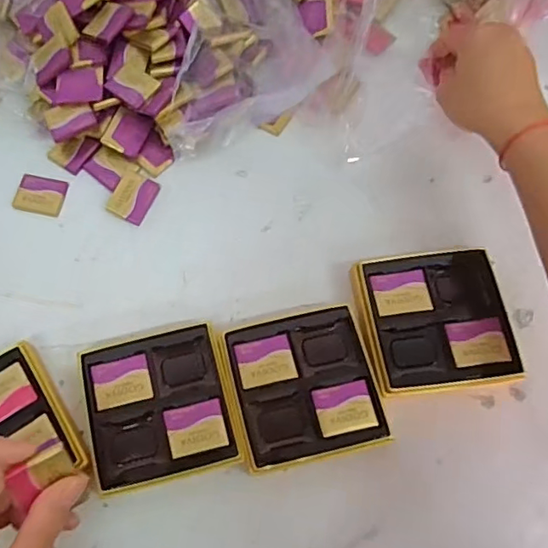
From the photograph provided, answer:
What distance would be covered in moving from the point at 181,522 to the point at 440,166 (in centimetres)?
34.4

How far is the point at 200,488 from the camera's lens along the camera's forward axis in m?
0.381

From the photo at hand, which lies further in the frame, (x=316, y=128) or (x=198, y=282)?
(x=316, y=128)

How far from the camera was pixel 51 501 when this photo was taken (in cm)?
27.6

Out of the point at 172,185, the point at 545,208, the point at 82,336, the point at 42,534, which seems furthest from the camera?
the point at 172,185

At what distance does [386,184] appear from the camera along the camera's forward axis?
465mm

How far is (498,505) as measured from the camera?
39.9cm

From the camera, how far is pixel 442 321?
0.407 m

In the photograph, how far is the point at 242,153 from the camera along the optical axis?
0.473 m

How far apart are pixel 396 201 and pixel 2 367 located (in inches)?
12.92

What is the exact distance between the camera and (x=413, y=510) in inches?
15.19

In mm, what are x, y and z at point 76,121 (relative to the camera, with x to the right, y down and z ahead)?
(-165, -128, 439)

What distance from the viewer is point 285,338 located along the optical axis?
0.392 meters

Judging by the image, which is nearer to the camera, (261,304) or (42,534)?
(42,534)

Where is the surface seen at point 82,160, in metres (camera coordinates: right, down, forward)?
(-0.165, -0.098, 0.455)

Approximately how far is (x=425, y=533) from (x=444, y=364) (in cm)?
11.1

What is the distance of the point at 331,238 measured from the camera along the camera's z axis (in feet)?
1.469

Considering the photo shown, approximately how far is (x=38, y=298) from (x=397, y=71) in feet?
1.215

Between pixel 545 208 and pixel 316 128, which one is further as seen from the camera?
pixel 316 128

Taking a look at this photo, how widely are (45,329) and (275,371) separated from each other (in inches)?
7.02

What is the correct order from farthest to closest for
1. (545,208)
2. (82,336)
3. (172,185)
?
(172,185)
(82,336)
(545,208)

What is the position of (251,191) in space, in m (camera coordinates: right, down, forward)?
(-0.020, -0.070, 0.463)

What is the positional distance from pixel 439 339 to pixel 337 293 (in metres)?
0.079
